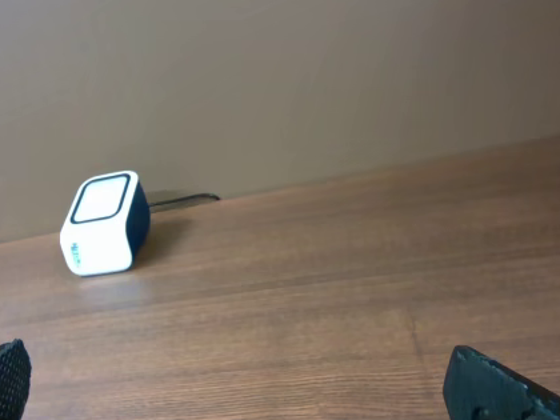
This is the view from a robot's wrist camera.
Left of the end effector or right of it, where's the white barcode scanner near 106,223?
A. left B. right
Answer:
A. left
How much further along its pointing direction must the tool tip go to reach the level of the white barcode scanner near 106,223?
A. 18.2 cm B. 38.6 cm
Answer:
B. 38.6 cm
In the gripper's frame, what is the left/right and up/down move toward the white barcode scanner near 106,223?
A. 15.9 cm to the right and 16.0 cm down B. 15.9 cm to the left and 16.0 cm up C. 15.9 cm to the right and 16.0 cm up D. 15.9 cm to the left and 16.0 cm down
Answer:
D. 15.9 cm to the left and 16.0 cm down
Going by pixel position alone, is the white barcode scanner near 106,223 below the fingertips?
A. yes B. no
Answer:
B. no
